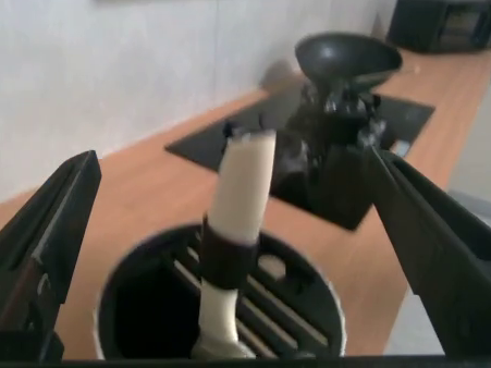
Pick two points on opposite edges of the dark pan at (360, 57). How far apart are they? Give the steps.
Real size ≈ 27.0 cm
Edges: (295, 57), (401, 57)
Apparent size = 401 − 295 = 106 px
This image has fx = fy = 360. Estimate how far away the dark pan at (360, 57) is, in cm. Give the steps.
Depth = focal length × real size ÷ apparent size = 360 × 27.0 ÷ 106 = 91.7 cm
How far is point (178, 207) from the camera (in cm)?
57.1
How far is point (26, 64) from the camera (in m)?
0.512
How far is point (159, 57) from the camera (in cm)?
72.3
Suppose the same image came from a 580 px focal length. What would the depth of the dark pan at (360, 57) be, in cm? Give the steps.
Depth = focal length × real size ÷ apparent size = 580 × 27.0 ÷ 106 = 147.7 cm
